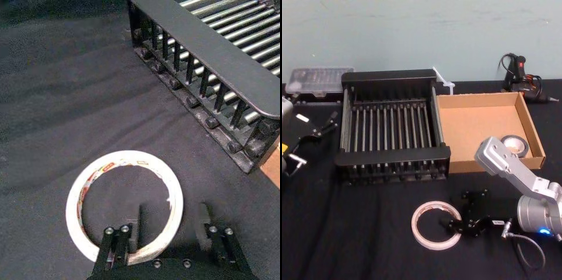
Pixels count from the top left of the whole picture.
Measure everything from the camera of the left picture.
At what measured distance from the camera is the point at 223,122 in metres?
0.200

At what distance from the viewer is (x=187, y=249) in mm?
166

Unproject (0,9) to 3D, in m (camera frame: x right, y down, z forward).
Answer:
(-0.228, -0.215, 0.400)

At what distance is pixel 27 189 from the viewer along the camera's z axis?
208 mm

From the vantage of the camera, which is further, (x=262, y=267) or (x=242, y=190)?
(x=242, y=190)

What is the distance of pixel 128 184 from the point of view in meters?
0.198

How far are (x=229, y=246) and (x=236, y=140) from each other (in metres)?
0.088

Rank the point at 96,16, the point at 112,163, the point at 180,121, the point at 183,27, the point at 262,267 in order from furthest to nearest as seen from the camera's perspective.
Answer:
the point at 96,16
the point at 180,121
the point at 112,163
the point at 183,27
the point at 262,267

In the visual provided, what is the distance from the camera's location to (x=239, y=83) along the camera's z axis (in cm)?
13.7

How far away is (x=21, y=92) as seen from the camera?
11.04 inches

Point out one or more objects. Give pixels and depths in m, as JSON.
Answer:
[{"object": "white tape", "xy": [125, 157], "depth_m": 0.205}]

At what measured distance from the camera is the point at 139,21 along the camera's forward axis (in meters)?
0.265

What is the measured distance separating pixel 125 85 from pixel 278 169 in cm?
18.2

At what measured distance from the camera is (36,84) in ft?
0.938

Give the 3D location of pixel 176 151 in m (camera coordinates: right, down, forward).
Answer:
(0.034, 0.011, 0.212)

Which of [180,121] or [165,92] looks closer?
[180,121]

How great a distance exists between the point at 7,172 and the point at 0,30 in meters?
0.256

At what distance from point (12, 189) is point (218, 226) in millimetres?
177
